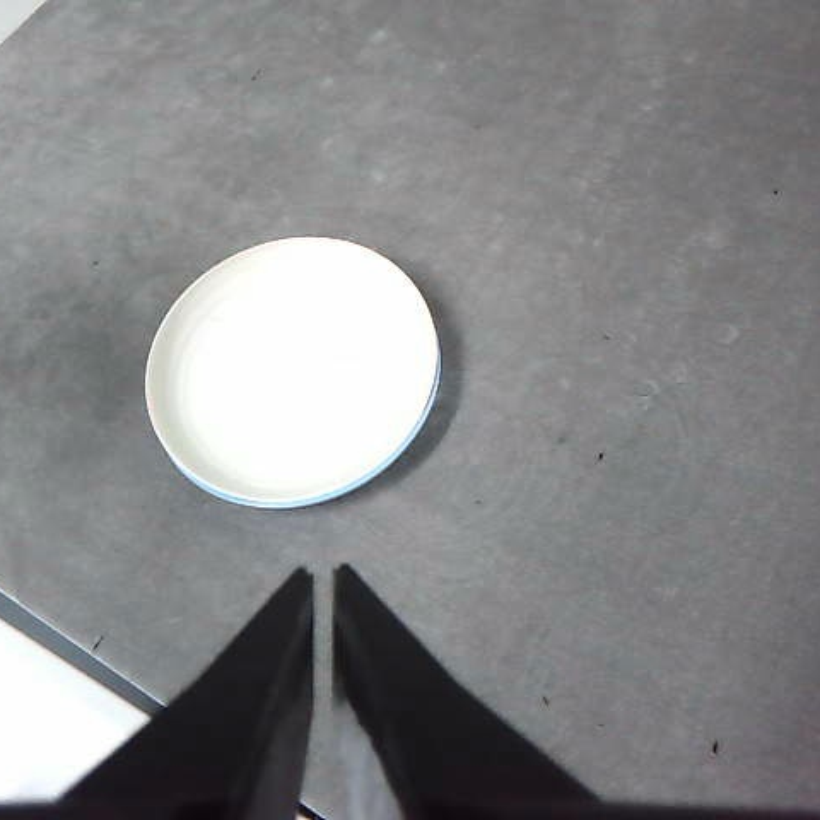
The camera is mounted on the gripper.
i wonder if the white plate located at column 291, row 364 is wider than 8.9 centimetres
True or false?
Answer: True
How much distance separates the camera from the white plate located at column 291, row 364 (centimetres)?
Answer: About 54.1 centimetres
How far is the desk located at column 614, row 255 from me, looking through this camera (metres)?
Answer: About 0.536 metres
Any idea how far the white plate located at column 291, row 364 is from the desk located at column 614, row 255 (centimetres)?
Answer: About 23.7 centimetres
